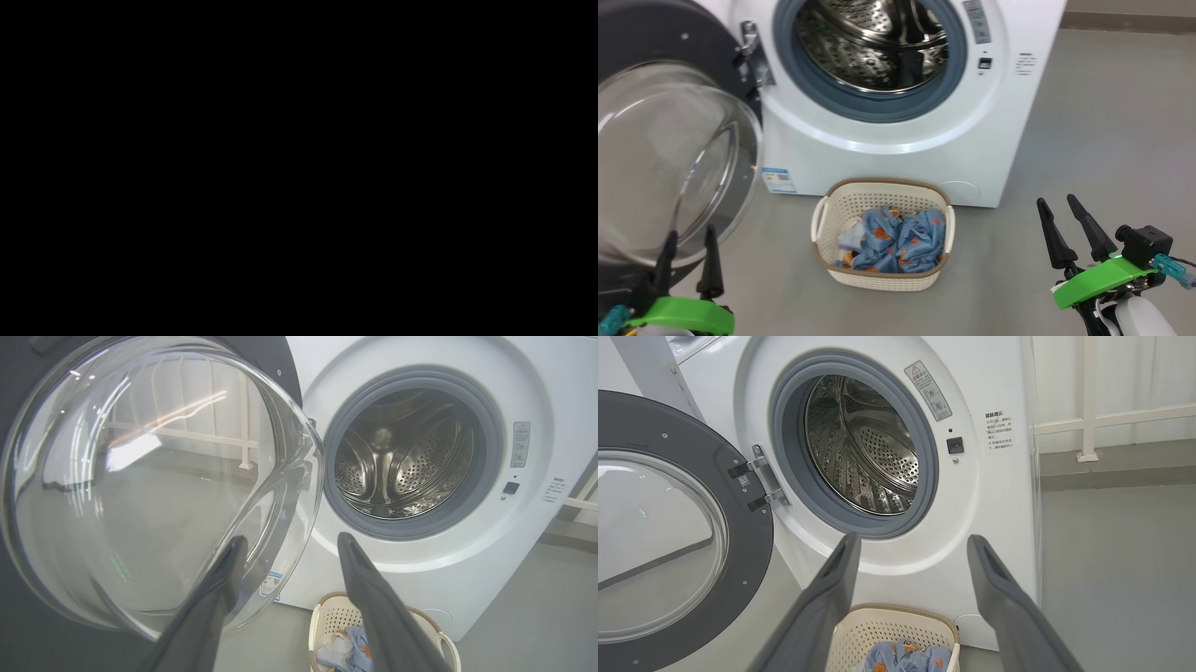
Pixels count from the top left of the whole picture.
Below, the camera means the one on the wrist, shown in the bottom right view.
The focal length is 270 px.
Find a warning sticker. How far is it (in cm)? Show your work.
Position in the image: (927, 391)
Edges: (912, 364), (946, 418)
Apparent size = sqrt((946 - 912)**2 + (418 - 364)**2) = 64 px
True size ~ 8.0 cm
Depth = focal length * true size / apparent size = 270 * 8.0 / 64 = 33.8 cm
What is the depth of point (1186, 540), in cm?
67.6
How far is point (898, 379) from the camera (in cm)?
35.7
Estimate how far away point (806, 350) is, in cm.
38.5
